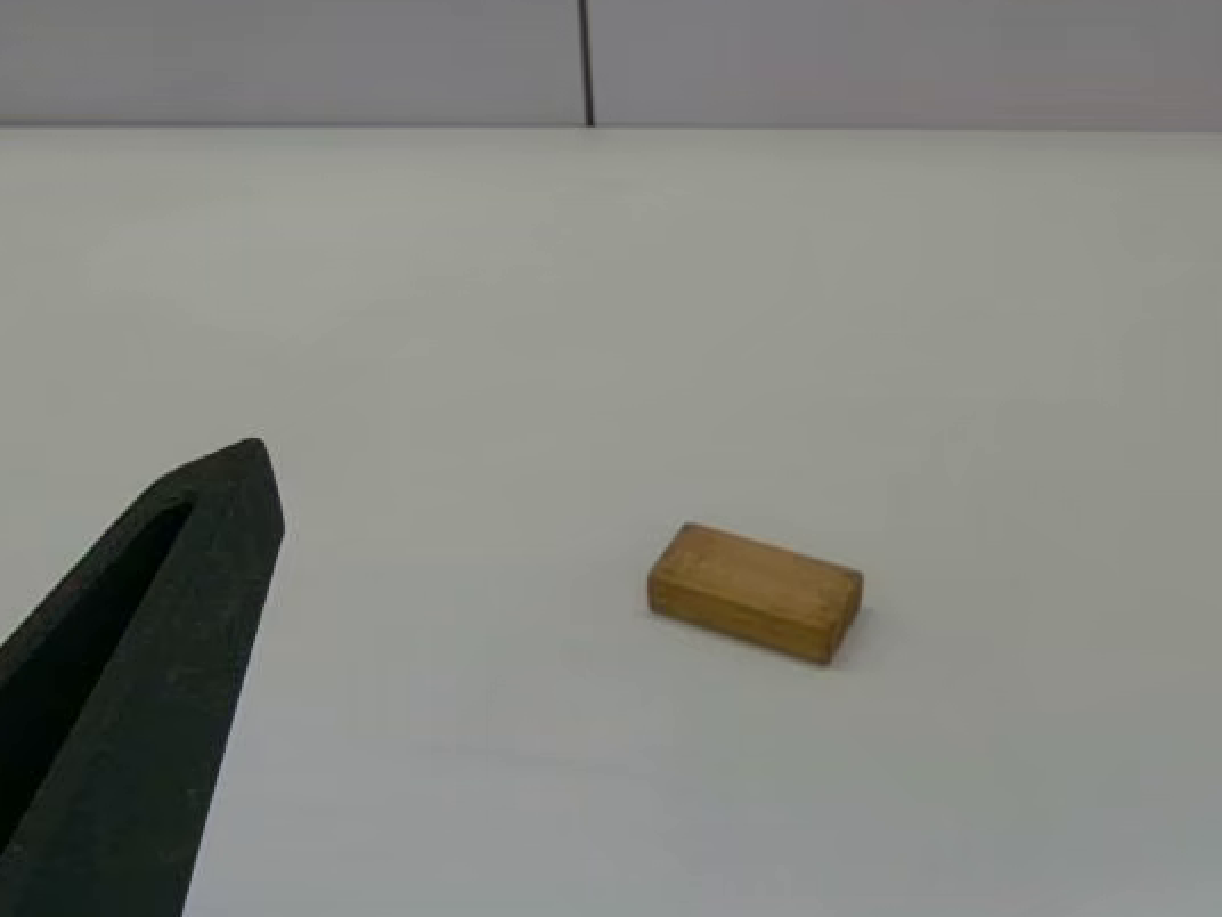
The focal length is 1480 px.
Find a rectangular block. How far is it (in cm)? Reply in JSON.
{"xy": [737, 587], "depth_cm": 43.8}
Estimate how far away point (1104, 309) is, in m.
0.586
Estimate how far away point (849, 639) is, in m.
0.439
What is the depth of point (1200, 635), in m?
0.439
